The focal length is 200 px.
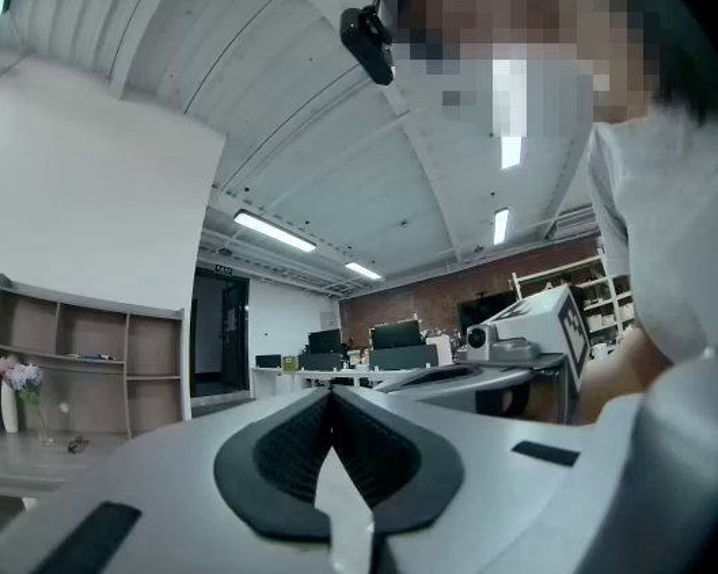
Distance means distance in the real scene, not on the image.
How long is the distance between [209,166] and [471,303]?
4590 millimetres

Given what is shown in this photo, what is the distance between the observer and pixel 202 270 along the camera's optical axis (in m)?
2.983

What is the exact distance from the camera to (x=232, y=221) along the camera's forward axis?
2259 mm

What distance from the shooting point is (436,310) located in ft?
14.206

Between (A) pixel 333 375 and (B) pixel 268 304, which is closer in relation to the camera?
(A) pixel 333 375

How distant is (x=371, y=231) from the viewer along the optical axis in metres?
3.156

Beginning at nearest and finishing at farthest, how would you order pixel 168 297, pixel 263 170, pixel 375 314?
pixel 168 297, pixel 263 170, pixel 375 314

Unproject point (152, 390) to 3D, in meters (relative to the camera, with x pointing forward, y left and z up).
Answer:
(0.594, 0.933, -0.473)

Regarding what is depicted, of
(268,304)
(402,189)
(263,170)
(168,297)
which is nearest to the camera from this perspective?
(168,297)

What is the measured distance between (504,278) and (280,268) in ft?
15.144

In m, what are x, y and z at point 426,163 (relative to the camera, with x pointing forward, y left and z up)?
(1.785, -0.665, 1.173)

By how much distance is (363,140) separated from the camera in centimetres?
147.2

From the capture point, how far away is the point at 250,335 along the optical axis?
3.426 m

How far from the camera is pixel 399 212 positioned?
9.166 feet

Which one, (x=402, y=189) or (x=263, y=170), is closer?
(x=263, y=170)

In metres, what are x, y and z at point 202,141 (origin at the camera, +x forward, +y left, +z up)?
(1.094, 1.125, 1.121)

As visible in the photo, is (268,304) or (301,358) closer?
(301,358)

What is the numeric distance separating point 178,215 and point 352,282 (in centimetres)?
405.4

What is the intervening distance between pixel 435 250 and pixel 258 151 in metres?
3.589

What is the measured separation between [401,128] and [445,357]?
217.6 cm

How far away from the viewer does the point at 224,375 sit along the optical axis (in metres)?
3.245

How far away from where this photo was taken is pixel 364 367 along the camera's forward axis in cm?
231.2

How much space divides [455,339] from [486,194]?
2.768 m
